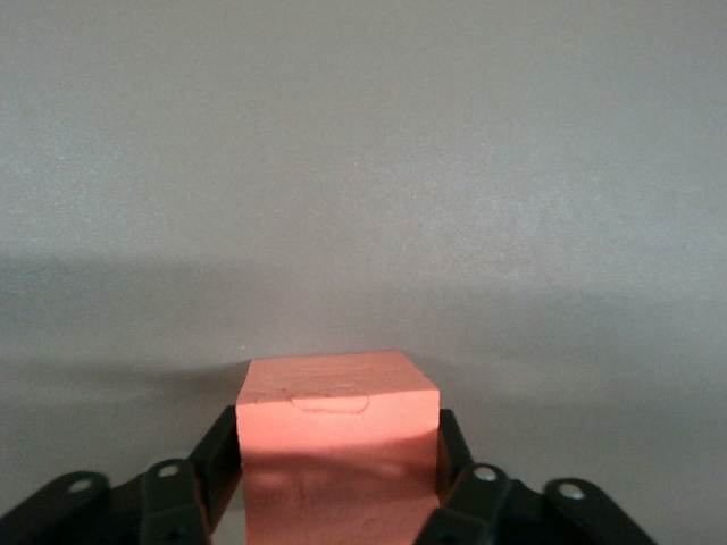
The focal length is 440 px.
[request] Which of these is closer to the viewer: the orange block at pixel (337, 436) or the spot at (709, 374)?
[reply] orange block at pixel (337, 436)
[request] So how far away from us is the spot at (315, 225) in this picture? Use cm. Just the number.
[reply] 17.8
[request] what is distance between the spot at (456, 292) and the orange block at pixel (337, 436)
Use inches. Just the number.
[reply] 3.3
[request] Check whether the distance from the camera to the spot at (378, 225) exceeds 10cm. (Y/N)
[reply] Y
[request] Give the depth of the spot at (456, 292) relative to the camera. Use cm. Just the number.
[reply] 18.8
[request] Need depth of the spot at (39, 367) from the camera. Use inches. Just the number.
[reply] 6.6
